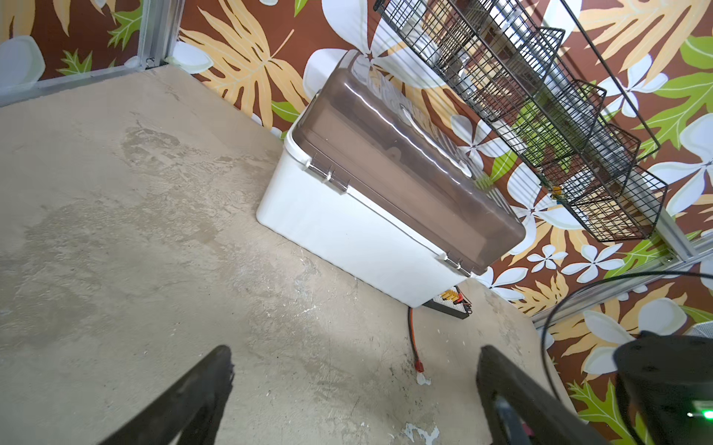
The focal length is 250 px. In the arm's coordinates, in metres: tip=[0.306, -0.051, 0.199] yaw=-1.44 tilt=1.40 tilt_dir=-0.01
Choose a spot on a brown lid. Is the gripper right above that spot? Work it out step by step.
Brown lid: pixel (362, 130)
Going straight down, the gripper lands: below the picture
Gap right in the picture: about 0.009 m
Gap up in the picture: about 0.218 m
Picture right, in the arm's axes = (cos(yaw), sin(yaw)) = (cos(-1.44), sin(-1.44)) = (0.130, -0.991)
Picture up, in the arm's axes = (-sin(yaw), cos(yaw)) = (0.991, 0.130)
Move = gap right * picture right + gap up * picture up = 0.009 * (0.130, -0.991) + 0.218 * (0.991, 0.130) = (0.217, 0.019) m
New position = tip + move = (0.306, -0.051) + (0.217, 0.019) = (0.523, -0.032) m
Distance to move = sqrt(0.217^2 + 0.019^2) = 0.218 m
Lined up (within 0.02 m)? 0.218 >= 0.02, so no
